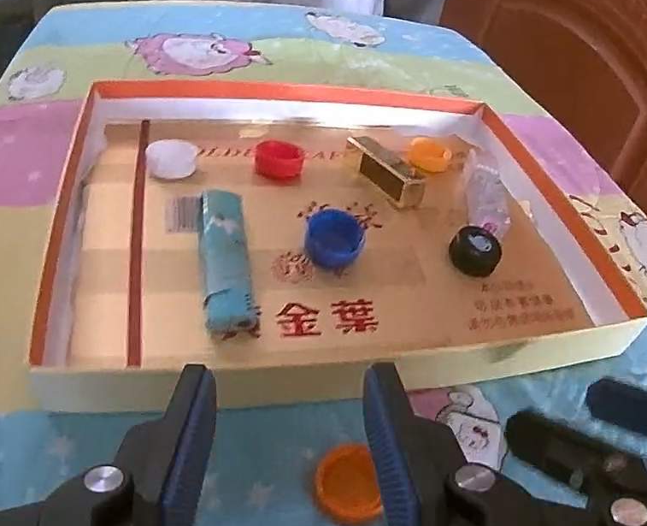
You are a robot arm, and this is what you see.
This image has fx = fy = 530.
- What's the depth to pixel <267, 256> in cm?
= 26.7
- Calculate the distance from pixel <581, 398> to pixel <350, 519>. (Unit: cm)
= 14.0
- the camera and pixel <541, 178> more than 44 cm apart? (Y/N)
= N
- What's the camera depth reading for pixel <581, 398> in cm?
= 24.0
- Estimate depth: pixel <350, 519>. (Unit: cm)
= 17.5
- I'd like to know the distance between pixel <541, 178> and pixel <267, 256>. (Unit: cm)
= 19.9
- Please report the distance between the lens and pixel <83, 79>. (Unit: cm)
= 38.2
